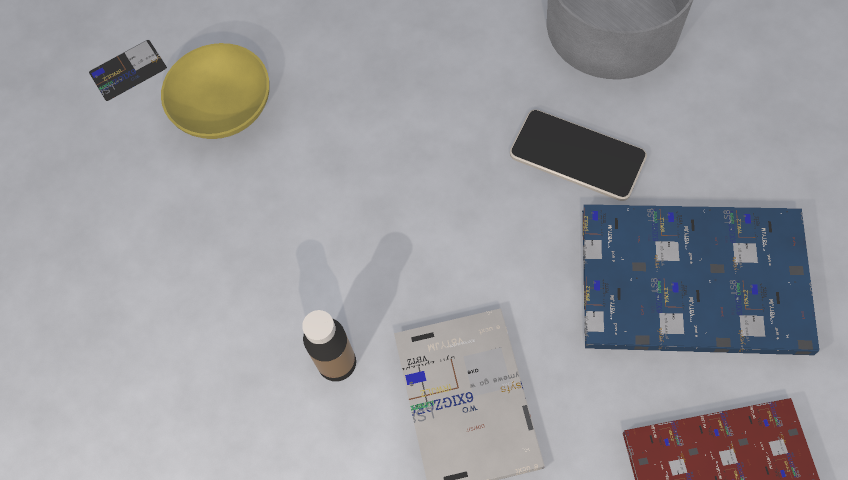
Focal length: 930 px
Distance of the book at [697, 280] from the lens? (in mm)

998 millimetres

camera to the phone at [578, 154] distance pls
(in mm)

1077 millimetres

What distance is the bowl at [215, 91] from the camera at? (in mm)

1147 millimetres

